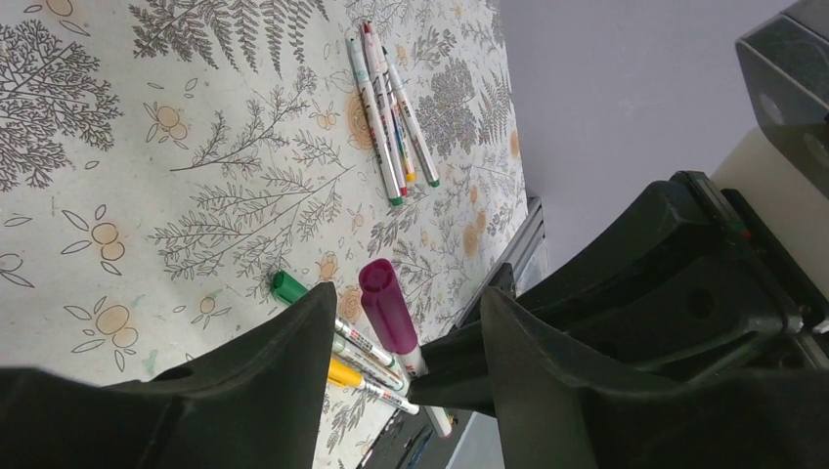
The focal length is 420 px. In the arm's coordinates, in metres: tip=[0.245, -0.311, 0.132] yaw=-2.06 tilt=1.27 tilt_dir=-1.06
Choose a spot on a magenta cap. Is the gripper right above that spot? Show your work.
Magenta cap: pixel (384, 303)
Spot straight below the gripper: (410, 291)
Offset right in the picture ≈ -0.022 m
Offset up in the picture ≈ -0.001 m
Picture right, in the arm's axes = (cos(yaw), sin(yaw)) = (cos(-2.06), sin(-2.06)) = (-0.470, -0.883)
Picture up, in the arm's axes = (-sin(yaw), cos(yaw)) = (0.883, -0.470)
Move = offset right × picture right + offset up × picture up = -0.022 × (-0.470, -0.883) + (-0.001) × (0.883, -0.470) = (0.009, 0.020) m
New position = tip + move = (0.245, -0.311) + (0.009, 0.020) = (0.254, -0.291) m
Distance to move = √(0.009² + 0.020²) = 0.022 m
Lined up (within 0.02 m)? 0.022 ≥ 0.02, so no
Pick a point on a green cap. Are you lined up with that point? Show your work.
Green cap: pixel (285, 288)
Spot straight below the gripper: (410, 291)
Offset right in the picture ≈ 0.047 m, ignoring height (the point only appears left of the landing spot because of the viewpoint)
Offset up in the picture ≈ -0.005 m
Picture right, in the arm's axes = (cos(yaw), sin(yaw)) = (cos(-2.06), sin(-2.06)) = (-0.470, -0.883)
Picture up, in the arm's axes = (-sin(yaw), cos(yaw)) = (0.883, -0.470)
Move = offset right × picture right + offset up × picture up = 0.047 × (-0.470, -0.883) + (-0.005) × (0.883, -0.470) = (-0.027, -0.039) m
New position = tip + move = (0.245, -0.311) + (-0.027, -0.039) = (0.218, -0.350) m
Distance to move = √((-0.027)² + (-0.039)²) = 0.047 m
Lined up (within 0.02 m)? 0.047 ≥ 0.02, so no
